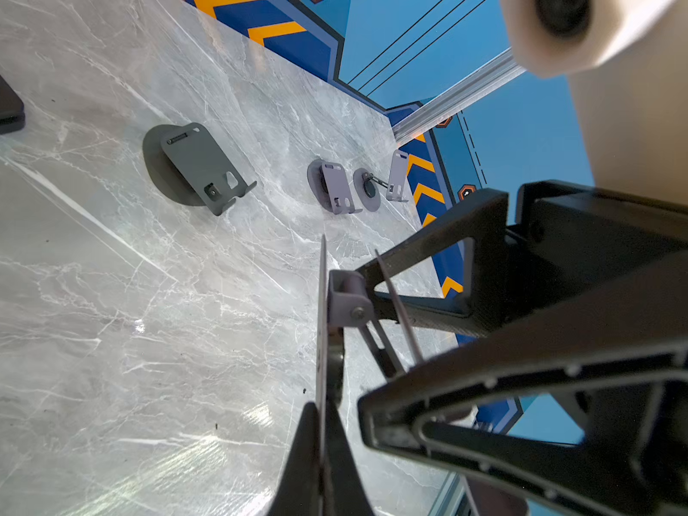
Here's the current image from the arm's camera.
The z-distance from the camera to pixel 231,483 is 23.8cm.
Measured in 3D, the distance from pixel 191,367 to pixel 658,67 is 29.0cm.
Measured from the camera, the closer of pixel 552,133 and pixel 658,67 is pixel 658,67.
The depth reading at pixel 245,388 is 26.8cm.
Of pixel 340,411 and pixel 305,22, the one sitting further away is pixel 305,22.
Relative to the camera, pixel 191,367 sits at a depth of 23.6cm.
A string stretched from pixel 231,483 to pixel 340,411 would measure 14.8cm.
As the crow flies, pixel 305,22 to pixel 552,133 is 53.5cm.
